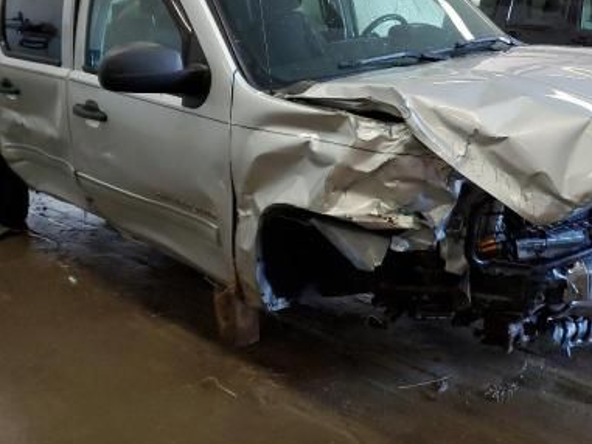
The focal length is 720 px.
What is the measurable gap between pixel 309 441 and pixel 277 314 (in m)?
1.06

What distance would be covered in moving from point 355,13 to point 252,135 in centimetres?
91

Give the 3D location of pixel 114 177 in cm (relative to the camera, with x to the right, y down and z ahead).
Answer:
(-82, -20, 336)

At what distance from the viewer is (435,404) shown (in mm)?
2848

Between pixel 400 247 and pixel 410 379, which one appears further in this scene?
pixel 410 379

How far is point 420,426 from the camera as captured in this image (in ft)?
8.88

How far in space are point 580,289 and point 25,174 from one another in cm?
317

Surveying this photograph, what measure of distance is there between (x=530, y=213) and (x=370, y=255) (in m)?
0.59

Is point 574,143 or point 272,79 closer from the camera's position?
point 574,143

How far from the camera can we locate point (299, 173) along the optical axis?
2500 millimetres

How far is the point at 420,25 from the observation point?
324 cm

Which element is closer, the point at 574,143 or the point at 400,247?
the point at 574,143

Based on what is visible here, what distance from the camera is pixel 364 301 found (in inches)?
148

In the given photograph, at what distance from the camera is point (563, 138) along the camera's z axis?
6.41ft

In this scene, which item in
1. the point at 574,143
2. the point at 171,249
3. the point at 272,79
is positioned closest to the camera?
the point at 574,143

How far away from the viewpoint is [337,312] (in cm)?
367

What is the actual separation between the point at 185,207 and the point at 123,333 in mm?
872

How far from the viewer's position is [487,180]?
6.67ft

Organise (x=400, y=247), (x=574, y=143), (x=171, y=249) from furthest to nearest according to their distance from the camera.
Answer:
(x=171, y=249)
(x=400, y=247)
(x=574, y=143)

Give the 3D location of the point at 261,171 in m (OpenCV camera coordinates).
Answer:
(-0.12, -0.18, 2.61)

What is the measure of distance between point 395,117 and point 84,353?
1.90 metres

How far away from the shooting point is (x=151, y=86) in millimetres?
2650

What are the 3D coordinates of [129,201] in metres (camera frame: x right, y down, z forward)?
(-0.75, -0.10, 3.33)
